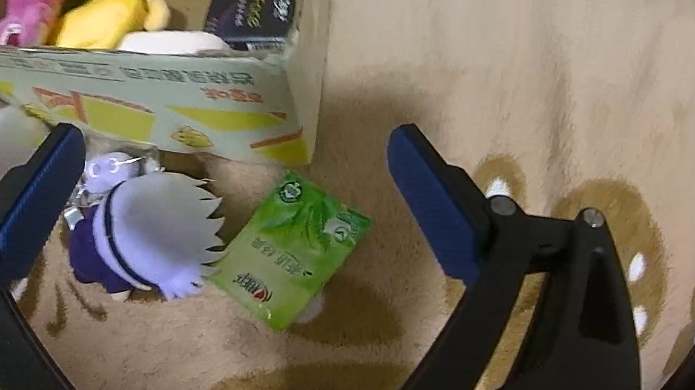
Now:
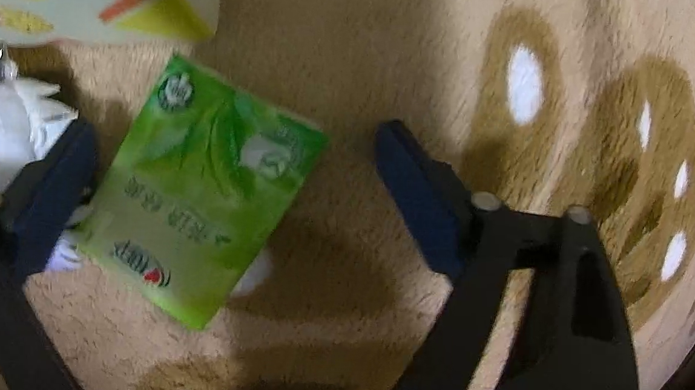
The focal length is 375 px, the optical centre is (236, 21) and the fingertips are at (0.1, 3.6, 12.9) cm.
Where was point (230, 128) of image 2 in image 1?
[320, 213]
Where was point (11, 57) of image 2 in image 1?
[154, 156]
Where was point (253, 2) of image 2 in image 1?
[334, 143]
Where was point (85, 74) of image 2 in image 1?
[217, 175]
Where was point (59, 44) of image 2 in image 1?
[200, 155]
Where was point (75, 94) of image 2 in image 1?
[212, 186]
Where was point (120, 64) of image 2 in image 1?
[245, 173]
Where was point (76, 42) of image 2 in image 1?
[216, 156]
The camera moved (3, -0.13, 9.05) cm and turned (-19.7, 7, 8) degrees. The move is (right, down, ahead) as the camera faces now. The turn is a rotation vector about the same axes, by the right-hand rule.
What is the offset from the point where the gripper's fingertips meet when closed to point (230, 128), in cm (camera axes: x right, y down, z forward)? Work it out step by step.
In image 1: (320, 213)
Lens distortion: too large to triangulate
Estimated depth ≈ 10.0 cm
Right of the camera ≈ -0.2 cm
Down from the camera ≈ 3.0 cm
From the fingertips = (right, down, depth) - fingertips = (-0.2, 3.0, 10.0) - (0.1, 3.6, 12.9) = (-0.3, -0.6, -2.9) cm
Would the fingertips close on that exact spot? maybe
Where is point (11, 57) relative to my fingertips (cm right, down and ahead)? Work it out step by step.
In image 1: (154, 156)
Lens distortion: too large to triangulate
Estimated depth ≈ 15.2 cm
Right of the camera ≈ -10.5 cm
Down from the camera ≈ 1.7 cm
From the fingertips = (right, down, depth) - fingertips = (-10.5, 1.7, 15.2) - (0.1, 3.6, 12.9) = (-10.6, -1.9, 2.3) cm
Would the fingertips close on that exact spot? no
